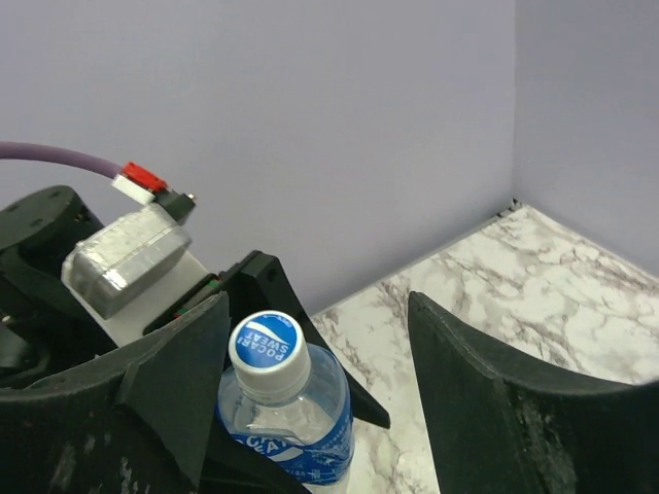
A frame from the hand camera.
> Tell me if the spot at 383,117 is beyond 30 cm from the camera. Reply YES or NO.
YES
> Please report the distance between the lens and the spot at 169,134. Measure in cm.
53.0 cm
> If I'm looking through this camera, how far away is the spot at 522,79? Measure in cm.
71.9 cm
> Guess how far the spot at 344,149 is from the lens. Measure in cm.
65.4 cm
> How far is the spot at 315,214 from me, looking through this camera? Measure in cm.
69.8 cm
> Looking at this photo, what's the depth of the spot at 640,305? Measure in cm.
62.6 cm
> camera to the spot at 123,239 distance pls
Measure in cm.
16.6 cm
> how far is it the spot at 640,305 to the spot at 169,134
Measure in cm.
74.6 cm
